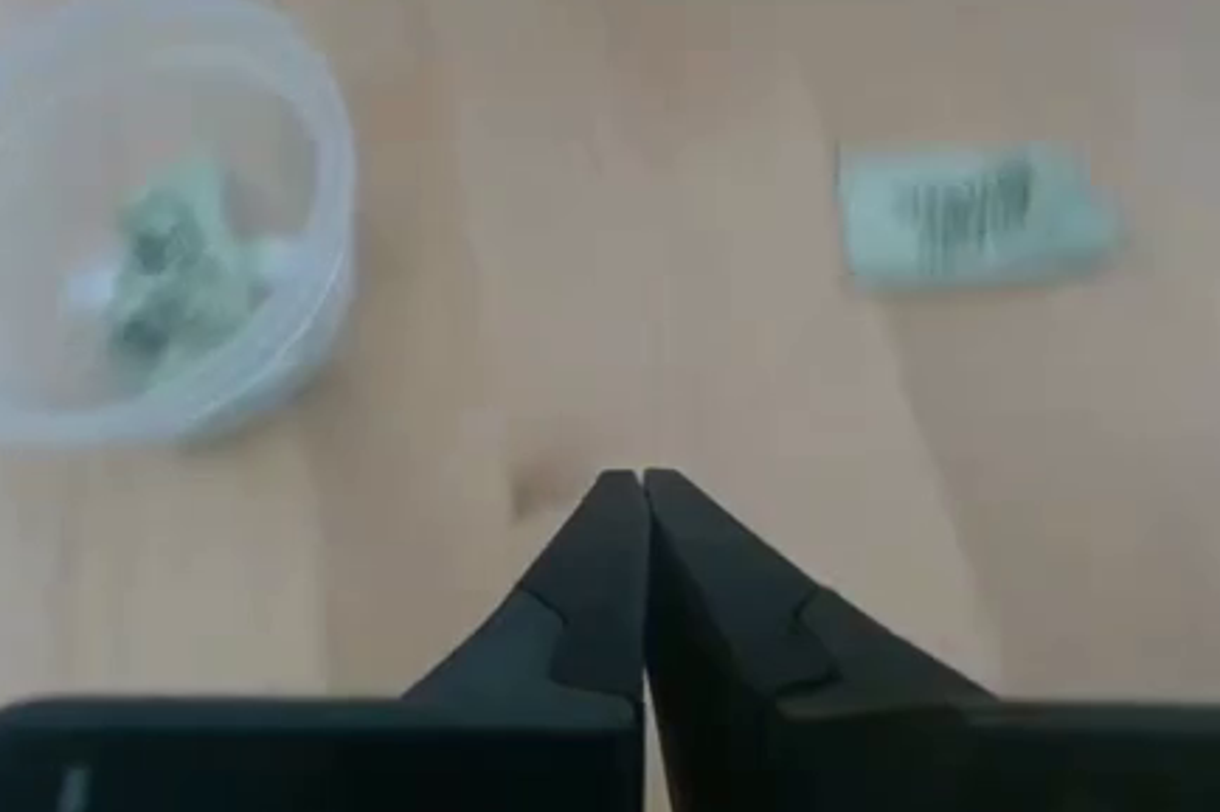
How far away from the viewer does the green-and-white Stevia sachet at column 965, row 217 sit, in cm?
22.1 centimetres from the camera.
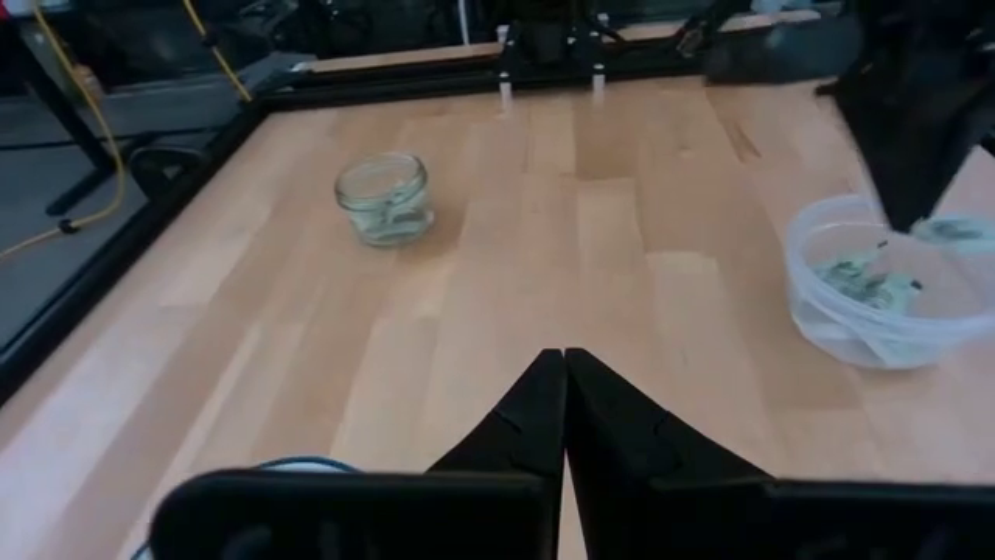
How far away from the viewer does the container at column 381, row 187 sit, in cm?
38.8 centimetres from the camera.
